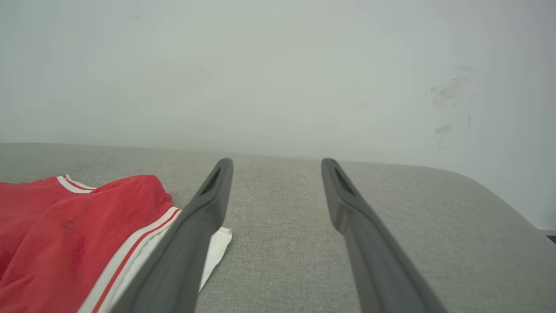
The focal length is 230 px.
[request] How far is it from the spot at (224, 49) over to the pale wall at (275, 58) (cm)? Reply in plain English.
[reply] Best guess: 12.2 cm.
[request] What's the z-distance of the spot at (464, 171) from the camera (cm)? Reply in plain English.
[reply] Depth: 59.6 cm.
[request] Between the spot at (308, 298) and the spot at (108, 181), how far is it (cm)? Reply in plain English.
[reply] My estimate is 32.1 cm.
